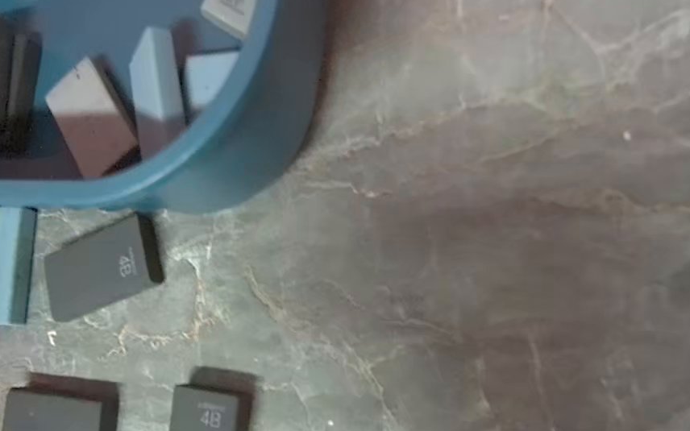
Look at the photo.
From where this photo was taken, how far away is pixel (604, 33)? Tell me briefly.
Measured from the camera, pixel (604, 33) is 17.1 cm away.
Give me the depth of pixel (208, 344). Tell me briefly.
Pixel (208, 344) lies at roughly 18.2 cm from the camera.
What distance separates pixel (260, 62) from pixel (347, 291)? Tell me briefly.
The distance separating pixel (260, 62) and pixel (347, 291) is roughly 7.8 cm.
